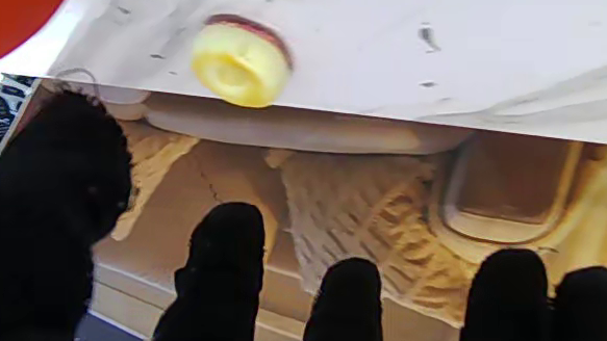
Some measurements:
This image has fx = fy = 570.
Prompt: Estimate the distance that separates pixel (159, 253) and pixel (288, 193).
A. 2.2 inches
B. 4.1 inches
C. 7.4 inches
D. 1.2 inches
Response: C

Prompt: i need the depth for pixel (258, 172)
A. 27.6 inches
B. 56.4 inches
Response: A

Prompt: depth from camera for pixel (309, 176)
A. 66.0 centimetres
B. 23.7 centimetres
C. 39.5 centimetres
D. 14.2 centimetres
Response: A

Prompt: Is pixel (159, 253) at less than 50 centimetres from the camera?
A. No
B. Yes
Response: A

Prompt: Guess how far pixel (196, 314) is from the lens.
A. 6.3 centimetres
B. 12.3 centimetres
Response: B

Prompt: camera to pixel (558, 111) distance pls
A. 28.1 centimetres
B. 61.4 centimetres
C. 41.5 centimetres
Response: C

